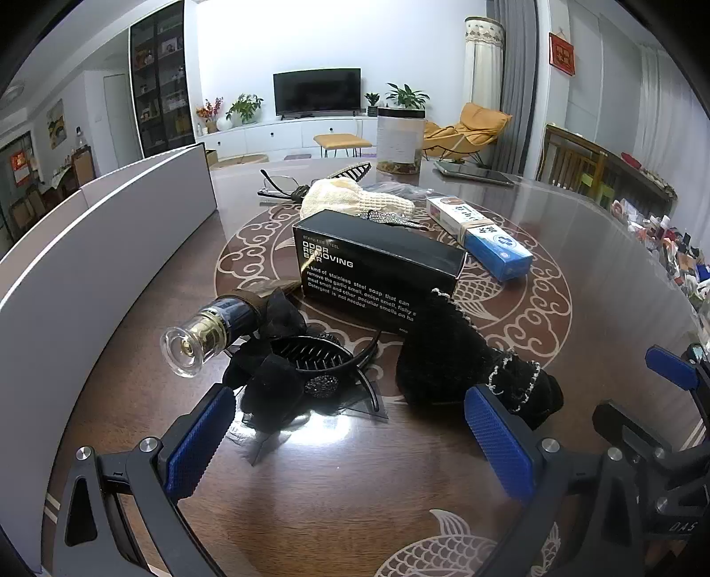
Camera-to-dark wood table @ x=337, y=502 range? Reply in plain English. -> 12.0 cm or so.
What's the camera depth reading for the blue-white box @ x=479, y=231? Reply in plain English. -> 26.8 cm or so.
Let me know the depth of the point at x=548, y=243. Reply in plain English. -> About 32.3 cm from the camera.
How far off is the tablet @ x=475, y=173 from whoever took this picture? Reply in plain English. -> Depth: 50.5 cm.
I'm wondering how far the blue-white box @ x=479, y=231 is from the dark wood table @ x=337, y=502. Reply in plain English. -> Around 28.2 cm.
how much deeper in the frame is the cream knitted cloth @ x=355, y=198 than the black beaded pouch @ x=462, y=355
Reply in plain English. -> It's 11.8 cm farther away.
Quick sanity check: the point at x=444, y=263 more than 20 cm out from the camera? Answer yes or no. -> no
